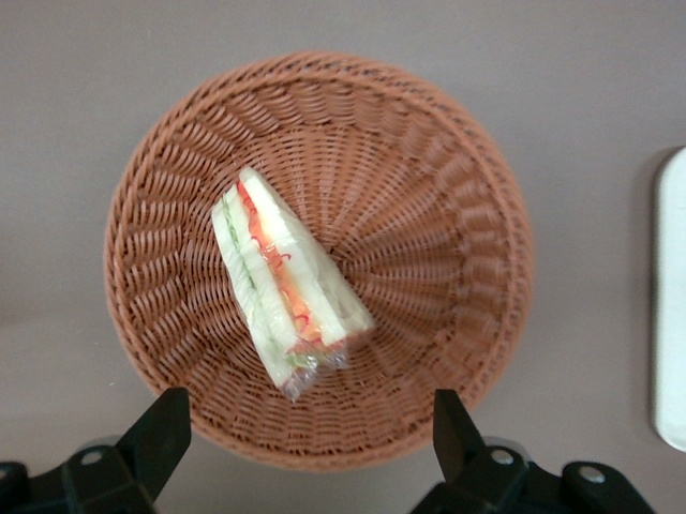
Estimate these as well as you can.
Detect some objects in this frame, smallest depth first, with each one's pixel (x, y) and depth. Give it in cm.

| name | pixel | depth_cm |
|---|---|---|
| wrapped sandwich | [301, 315] | 22.2 |
| brown wicker basket | [416, 205] | 31.6 |

